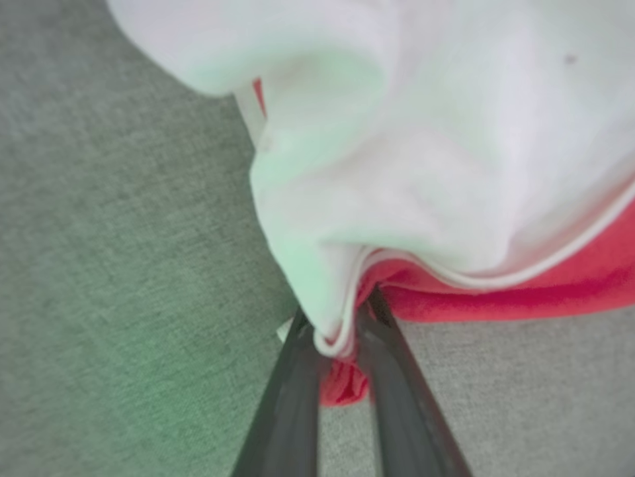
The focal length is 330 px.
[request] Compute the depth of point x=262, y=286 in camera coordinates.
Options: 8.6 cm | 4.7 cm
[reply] 8.6 cm
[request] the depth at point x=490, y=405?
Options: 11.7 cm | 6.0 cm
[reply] 11.7 cm
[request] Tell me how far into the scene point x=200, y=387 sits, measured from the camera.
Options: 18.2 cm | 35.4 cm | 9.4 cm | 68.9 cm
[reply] 9.4 cm
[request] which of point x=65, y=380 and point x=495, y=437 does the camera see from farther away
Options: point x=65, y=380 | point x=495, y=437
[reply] point x=495, y=437
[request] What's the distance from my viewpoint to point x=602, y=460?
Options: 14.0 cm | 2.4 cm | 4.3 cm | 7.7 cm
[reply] 14.0 cm
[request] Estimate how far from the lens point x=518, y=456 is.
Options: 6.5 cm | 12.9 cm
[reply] 12.9 cm
